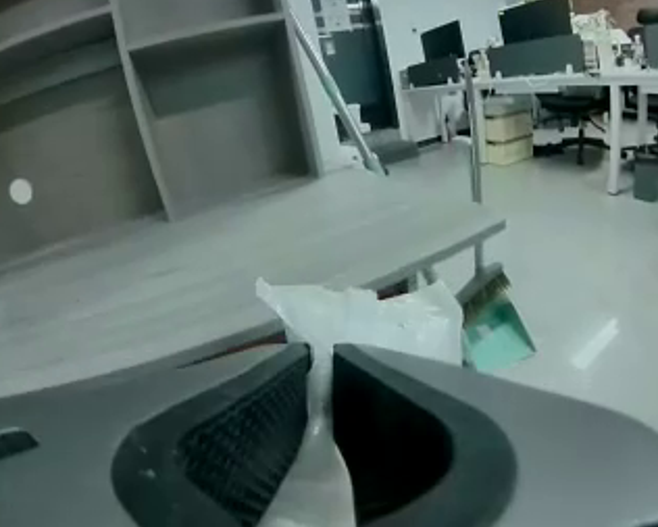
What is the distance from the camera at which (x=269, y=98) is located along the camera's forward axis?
536 millimetres

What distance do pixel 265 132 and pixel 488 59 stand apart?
2.493 m

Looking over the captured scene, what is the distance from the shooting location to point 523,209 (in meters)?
1.747

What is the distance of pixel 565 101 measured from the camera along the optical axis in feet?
6.722

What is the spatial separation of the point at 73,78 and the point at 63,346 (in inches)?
19.10

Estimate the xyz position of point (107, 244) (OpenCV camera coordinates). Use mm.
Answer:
(-339, -16, 420)

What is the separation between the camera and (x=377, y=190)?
398 millimetres

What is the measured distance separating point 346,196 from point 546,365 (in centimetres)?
91.0

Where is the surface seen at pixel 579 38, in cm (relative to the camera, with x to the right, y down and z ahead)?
(161.2, -130.2, 132.7)

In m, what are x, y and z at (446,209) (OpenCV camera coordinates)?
(0.119, -0.052, 0.302)

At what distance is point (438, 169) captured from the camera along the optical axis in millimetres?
2773

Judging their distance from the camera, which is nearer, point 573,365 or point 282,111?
point 282,111

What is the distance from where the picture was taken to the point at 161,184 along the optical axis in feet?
1.396

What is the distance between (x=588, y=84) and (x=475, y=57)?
121.1 centimetres

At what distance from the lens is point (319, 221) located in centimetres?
34.4

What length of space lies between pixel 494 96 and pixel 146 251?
306.1 cm

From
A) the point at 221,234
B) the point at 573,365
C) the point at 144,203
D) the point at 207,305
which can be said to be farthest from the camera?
the point at 573,365

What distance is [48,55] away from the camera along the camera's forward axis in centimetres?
33.9

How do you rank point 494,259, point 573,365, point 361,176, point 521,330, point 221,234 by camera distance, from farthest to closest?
point 494,259 > point 521,330 > point 573,365 > point 361,176 > point 221,234

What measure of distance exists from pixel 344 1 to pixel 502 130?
232.0cm

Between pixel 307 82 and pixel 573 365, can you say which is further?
pixel 573 365

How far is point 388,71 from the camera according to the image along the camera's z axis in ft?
10.326

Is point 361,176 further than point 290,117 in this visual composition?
No
